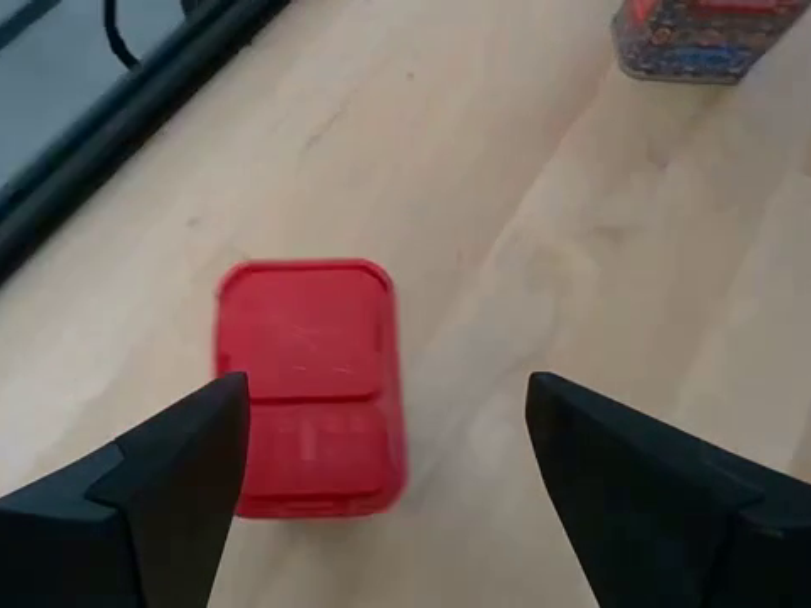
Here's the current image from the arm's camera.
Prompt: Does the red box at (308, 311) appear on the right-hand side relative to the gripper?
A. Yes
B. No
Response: B

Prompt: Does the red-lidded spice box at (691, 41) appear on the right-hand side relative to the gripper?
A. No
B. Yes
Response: B

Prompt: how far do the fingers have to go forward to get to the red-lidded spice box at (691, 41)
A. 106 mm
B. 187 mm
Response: B

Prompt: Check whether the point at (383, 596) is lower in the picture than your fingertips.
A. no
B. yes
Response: B

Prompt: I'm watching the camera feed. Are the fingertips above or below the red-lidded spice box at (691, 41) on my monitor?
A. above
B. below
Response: B

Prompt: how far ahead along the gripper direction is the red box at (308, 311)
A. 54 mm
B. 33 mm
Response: B

